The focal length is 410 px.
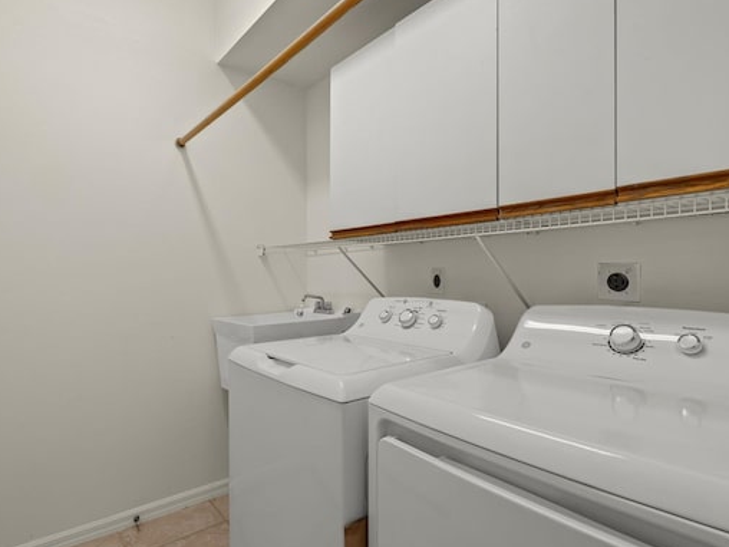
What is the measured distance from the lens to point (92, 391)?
1.94 m

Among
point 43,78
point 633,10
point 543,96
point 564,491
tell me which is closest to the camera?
point 564,491

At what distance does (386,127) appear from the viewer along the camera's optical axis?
1571mm

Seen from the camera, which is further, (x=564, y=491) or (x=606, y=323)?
(x=606, y=323)

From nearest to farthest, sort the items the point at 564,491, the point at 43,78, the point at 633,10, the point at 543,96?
the point at 564,491
the point at 633,10
the point at 543,96
the point at 43,78

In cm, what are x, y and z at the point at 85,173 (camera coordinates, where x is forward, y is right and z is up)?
(193, -129, 46)

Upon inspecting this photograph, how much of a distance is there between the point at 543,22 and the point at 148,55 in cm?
192

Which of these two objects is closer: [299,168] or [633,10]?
[633,10]

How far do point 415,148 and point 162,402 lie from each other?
1.78m

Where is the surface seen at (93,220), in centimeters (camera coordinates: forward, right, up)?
(195, -127, 25)

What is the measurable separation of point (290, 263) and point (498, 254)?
1.44 meters

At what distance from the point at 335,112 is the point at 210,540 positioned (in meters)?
2.03

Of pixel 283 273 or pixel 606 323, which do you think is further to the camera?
pixel 283 273

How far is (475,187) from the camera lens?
127cm

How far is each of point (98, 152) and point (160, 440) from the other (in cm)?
144

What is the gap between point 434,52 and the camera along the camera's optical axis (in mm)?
1385

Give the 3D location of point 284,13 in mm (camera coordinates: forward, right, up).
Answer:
(1928, -363, 1187)

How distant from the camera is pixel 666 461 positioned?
542 mm

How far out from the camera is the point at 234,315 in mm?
2391

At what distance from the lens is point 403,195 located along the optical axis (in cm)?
151

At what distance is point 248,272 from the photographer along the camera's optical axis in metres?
2.45

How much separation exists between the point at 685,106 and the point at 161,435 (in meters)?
2.43

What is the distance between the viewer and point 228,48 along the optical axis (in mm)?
2201
